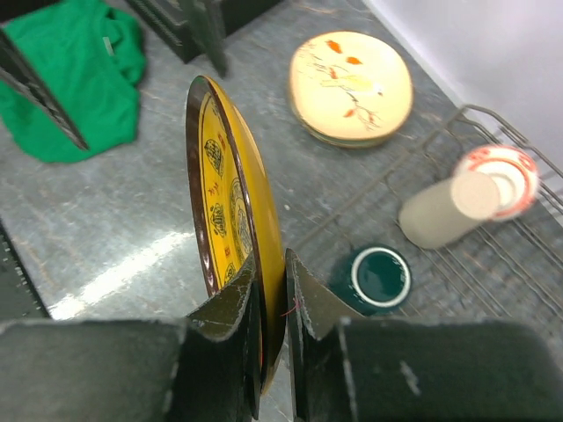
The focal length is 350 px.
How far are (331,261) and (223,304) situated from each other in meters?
0.42

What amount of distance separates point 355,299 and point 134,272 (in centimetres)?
30.1

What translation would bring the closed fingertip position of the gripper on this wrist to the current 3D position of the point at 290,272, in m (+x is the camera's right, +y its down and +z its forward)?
(0.006, 0.000, -0.029)

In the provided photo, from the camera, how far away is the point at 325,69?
1.855 ft

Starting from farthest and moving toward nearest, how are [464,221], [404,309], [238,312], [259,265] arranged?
[404,309], [464,221], [259,265], [238,312]

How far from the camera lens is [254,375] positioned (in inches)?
3.86

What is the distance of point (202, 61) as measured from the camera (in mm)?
579

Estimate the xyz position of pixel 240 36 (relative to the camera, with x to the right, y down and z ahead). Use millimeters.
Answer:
(-69, -307, 598)

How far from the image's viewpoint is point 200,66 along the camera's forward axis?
0.58 m

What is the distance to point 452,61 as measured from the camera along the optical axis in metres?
0.58

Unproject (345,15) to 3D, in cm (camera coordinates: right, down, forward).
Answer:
(12.0, -36.2, 62.7)

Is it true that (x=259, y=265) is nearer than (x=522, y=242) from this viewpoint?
Yes

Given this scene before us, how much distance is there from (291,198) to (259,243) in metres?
0.41

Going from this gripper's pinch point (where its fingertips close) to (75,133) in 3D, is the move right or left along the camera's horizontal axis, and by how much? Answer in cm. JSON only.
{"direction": "left", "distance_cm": 10.7}

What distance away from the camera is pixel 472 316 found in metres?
0.49

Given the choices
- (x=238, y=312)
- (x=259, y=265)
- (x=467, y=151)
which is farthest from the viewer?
(x=467, y=151)

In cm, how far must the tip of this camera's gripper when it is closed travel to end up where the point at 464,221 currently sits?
33.5

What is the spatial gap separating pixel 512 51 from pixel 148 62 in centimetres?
56.3

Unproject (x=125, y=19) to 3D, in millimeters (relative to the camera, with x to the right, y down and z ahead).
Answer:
(-251, -312, 553)

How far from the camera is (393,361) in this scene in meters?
0.03

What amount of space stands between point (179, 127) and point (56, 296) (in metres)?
0.30

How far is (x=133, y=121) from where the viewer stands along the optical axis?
0.52 meters

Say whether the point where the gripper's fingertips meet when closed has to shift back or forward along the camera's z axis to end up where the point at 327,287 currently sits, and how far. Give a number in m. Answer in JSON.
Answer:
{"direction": "forward", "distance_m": 0.339}

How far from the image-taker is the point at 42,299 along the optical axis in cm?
45.9

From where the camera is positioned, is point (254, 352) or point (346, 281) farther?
point (346, 281)

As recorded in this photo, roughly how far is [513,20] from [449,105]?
0.15m

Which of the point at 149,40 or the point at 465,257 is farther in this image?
the point at 149,40
